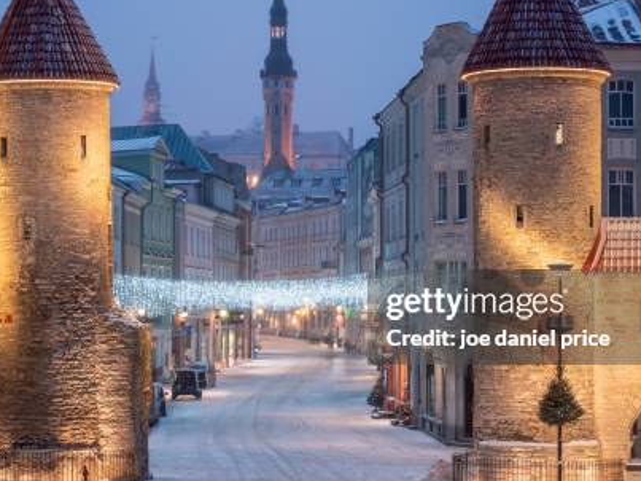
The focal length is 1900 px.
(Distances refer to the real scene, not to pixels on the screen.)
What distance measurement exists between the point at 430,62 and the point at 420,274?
7729mm

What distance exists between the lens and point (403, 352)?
68.6 m

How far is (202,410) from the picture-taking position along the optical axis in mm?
71914

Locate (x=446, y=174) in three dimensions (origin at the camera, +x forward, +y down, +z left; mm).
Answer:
(61261, -2123, -4039)

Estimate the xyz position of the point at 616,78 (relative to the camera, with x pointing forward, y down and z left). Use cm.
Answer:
(5863, -496, -909)

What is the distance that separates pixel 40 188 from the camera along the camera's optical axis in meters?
45.8

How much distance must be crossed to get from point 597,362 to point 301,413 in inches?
1025

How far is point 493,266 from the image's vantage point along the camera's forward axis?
45.6 meters

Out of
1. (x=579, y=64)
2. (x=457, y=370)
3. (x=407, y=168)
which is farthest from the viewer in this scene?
(x=407, y=168)

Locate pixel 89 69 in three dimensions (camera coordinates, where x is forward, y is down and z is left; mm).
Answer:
(45954, -4142, 5587)

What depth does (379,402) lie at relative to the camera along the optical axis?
7324 cm

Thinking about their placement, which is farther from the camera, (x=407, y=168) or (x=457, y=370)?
(x=407, y=168)

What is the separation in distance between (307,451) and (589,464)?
39.0 ft

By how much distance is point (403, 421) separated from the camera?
65.4 meters

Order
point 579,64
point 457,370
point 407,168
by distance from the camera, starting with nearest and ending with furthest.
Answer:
1. point 579,64
2. point 457,370
3. point 407,168

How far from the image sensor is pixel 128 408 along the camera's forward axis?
1798 inches

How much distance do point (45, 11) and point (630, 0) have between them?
22.8 meters

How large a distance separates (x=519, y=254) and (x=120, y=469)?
10760 millimetres

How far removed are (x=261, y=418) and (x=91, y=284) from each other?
874 inches

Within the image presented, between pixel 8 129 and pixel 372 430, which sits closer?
pixel 8 129

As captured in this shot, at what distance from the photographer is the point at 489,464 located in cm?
4431

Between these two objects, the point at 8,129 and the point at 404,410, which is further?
the point at 404,410

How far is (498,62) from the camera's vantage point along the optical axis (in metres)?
45.1
